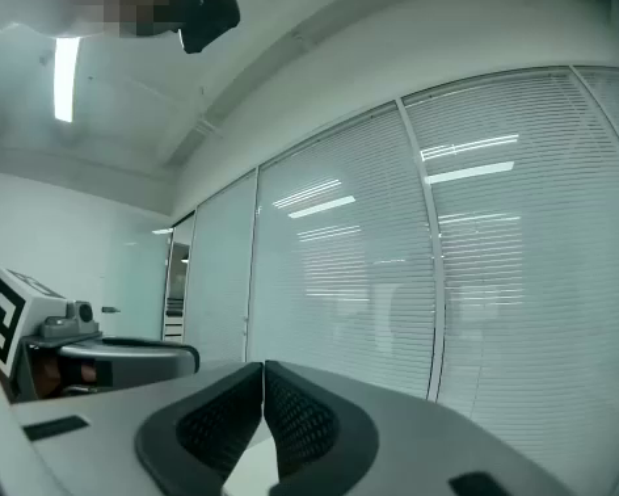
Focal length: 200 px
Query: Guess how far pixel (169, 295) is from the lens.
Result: Approximately 234.4 cm.
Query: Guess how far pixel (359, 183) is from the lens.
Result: Approximately 100.5 cm.
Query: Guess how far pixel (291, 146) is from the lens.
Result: Approximately 131.3 cm.
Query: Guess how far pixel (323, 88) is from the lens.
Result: Approximately 128.7 cm.
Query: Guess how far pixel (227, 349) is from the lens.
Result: Approximately 123.8 cm.
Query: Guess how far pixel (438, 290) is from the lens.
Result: Approximately 67.5 cm.
